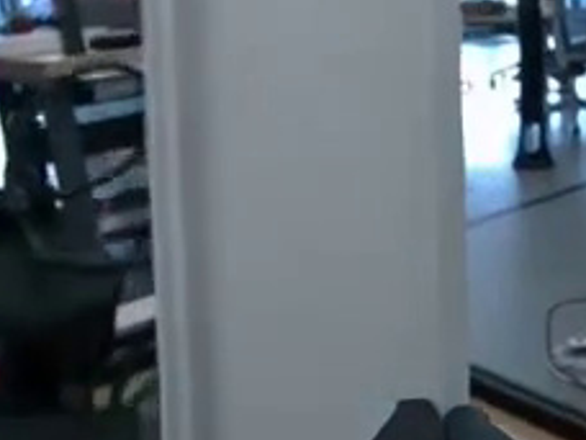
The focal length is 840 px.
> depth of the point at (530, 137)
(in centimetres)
About 404.7 cm from the camera.
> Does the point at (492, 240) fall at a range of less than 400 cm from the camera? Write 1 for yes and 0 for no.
1
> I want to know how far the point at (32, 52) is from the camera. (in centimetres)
It's about 216.9 cm away.
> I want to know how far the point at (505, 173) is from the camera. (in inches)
Maybe 164.4 in.
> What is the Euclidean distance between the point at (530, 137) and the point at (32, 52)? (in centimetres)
Straight line: 259.9 cm.
